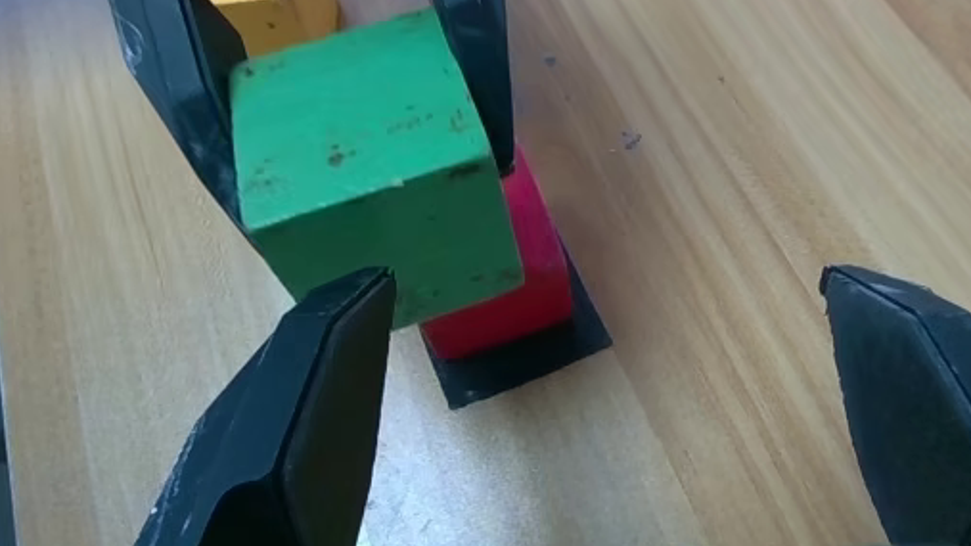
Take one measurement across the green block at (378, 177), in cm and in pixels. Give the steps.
Real size ~ 4.1 cm
Endpoints: (241, 220), (488, 143)
Size in pixels = sqrt((488 - 241)**2 + (220 - 143)**2) = 259 px
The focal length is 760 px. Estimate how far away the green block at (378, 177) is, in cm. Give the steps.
Depth = focal length * real size / size in pixels = 760 * 4.1 / 259 = 12.0 cm
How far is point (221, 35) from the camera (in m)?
0.146
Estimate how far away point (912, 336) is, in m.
0.095
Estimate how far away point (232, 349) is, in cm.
23.3
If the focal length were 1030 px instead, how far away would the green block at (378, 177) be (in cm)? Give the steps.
Depth = focal length * real size / size in pixels = 1030 * 4.1 / 259 = 16.3 cm
